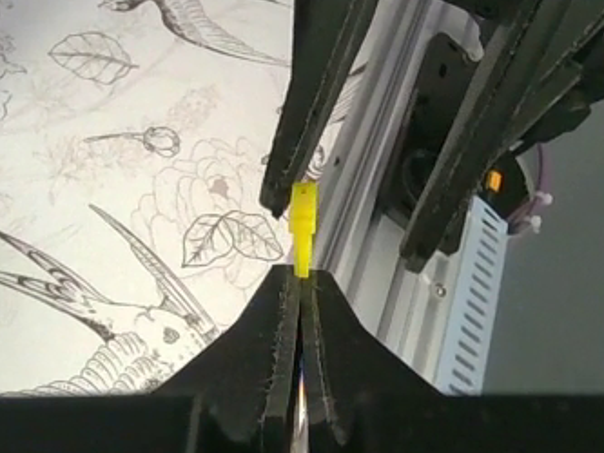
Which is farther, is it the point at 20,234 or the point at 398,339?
the point at 398,339

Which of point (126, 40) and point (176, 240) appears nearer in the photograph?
point (176, 240)

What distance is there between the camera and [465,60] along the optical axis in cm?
53.0

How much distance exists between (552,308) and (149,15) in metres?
0.367

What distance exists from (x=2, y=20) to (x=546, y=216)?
0.436m

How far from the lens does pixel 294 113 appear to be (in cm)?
14.2

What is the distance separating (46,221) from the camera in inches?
13.48

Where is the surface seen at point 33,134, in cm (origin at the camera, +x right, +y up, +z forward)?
(-13.4, 4.6, 35.5)

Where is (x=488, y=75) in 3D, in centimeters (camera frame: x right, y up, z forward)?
(3.6, 3.0, 13.7)

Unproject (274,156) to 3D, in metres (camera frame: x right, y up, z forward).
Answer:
(-0.006, 0.014, 0.146)

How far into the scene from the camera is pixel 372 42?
53.6 cm

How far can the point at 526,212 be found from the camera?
56.3 cm

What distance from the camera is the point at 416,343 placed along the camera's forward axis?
0.452 m

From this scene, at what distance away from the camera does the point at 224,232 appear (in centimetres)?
40.0

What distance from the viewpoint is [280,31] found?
0.486 metres

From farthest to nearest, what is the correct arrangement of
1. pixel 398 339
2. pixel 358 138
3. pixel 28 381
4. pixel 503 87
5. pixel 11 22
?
pixel 358 138
pixel 398 339
pixel 11 22
pixel 28 381
pixel 503 87

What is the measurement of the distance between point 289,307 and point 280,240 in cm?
30.5

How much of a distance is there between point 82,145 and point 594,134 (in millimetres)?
517

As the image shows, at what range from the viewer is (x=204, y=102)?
16.71 inches

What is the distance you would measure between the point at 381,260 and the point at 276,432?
0.397 metres

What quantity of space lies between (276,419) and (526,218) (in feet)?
1.705

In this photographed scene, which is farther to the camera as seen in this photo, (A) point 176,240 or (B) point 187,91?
(B) point 187,91

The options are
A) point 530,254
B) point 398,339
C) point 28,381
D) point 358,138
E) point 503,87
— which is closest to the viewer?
point 503,87
